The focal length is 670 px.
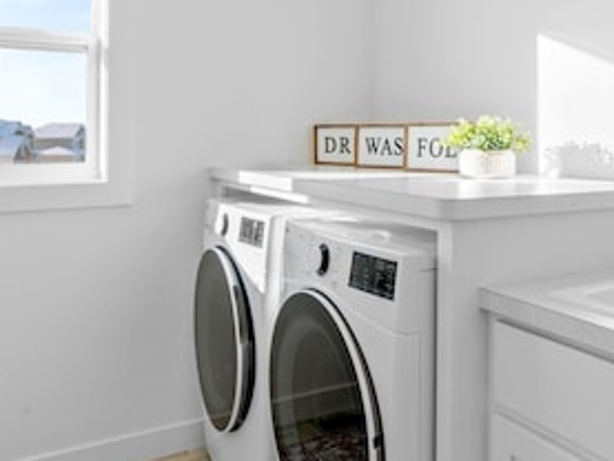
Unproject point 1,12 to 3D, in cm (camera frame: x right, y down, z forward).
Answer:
(-104, -77, 245)

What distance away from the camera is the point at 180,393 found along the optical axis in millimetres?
2776

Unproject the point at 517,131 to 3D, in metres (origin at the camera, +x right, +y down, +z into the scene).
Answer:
(0.69, -0.32, 2.11)

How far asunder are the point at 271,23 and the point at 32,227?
117 centimetres

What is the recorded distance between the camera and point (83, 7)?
100 inches

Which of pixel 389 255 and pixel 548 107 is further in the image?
pixel 548 107

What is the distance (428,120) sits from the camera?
2.62m

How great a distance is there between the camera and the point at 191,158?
106 inches

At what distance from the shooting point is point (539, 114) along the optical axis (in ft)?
6.84

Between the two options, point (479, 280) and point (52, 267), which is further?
point (52, 267)

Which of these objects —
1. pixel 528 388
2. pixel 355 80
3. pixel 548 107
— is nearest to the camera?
pixel 528 388

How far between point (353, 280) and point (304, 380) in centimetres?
38

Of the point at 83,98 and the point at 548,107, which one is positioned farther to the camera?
the point at 83,98

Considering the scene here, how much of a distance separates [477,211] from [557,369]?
0.33m

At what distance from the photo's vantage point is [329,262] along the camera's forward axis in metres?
1.60

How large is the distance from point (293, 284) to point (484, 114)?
103 centimetres

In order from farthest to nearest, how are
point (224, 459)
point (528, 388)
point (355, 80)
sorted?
point (355, 80)
point (224, 459)
point (528, 388)

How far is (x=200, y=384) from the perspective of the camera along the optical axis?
266 cm

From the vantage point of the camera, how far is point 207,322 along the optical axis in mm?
2443

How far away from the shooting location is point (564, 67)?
6.43 feet

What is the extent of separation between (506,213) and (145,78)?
5.46 feet

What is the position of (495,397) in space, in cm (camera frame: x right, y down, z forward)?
(39, 34, 139)

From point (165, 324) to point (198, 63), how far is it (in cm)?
100
